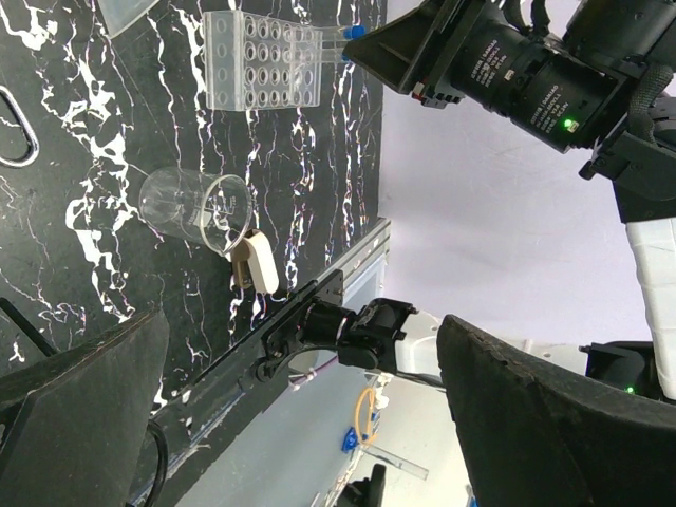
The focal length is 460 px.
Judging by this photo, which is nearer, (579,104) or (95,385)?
(95,385)

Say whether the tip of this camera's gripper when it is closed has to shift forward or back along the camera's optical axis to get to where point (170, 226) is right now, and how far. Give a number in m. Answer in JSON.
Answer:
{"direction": "forward", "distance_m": 0.184}

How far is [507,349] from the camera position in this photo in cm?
10.6

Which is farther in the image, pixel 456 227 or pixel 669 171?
pixel 456 227

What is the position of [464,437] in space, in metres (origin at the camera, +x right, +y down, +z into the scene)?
(0.033, 0.049, 0.123)

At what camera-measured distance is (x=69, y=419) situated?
0.084m

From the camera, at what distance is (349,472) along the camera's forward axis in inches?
39.45

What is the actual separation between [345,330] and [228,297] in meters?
0.179

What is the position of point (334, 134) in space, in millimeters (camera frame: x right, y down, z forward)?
(-6, -155, 601)

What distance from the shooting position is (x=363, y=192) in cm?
73.1

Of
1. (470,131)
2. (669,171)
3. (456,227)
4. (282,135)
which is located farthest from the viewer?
(456,227)

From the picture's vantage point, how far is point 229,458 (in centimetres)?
54.2

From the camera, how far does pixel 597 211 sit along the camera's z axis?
0.684 metres

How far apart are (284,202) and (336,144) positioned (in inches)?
5.20

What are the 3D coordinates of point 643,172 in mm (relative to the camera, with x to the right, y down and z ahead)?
(199, -53, 311)

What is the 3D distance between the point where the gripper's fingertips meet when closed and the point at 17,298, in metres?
0.226

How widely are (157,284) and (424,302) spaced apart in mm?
604

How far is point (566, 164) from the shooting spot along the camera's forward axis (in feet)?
2.215

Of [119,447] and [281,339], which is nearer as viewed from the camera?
[119,447]

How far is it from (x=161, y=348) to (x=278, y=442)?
22.36 inches

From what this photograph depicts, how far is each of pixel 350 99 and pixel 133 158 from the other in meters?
0.362

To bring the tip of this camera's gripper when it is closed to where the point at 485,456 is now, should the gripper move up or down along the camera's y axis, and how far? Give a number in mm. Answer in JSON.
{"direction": "down", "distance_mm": 29}

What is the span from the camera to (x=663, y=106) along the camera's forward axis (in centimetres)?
33.3

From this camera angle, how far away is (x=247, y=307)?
50.6 cm

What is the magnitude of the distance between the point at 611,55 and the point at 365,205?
472mm

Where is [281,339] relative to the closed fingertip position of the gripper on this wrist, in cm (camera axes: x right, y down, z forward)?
(-6.0, 9.1, 43.0)

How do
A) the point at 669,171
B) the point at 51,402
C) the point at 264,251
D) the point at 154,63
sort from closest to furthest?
the point at 51,402 → the point at 669,171 → the point at 154,63 → the point at 264,251
